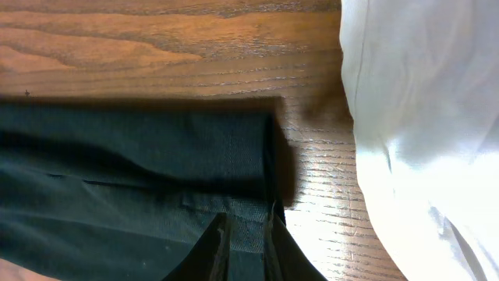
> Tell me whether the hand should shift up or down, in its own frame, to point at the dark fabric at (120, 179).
Down.
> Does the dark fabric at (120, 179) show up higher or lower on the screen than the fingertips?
Higher.
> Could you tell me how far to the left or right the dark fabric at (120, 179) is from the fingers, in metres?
0.087 metres to the left.
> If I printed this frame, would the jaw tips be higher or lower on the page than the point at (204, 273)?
Higher.
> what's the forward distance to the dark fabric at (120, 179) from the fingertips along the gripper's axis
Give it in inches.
2.9 inches.
